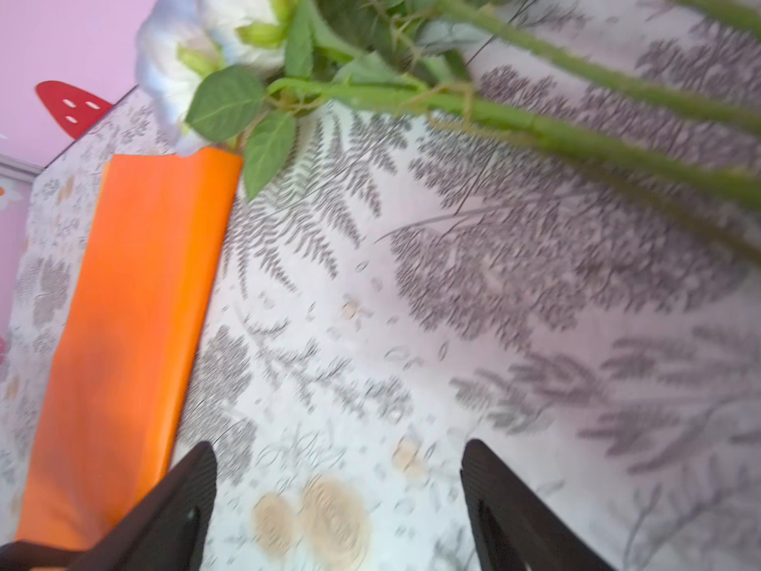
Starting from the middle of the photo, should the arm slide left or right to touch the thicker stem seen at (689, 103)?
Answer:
Right
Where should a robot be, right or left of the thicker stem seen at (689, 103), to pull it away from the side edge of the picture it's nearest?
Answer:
Left
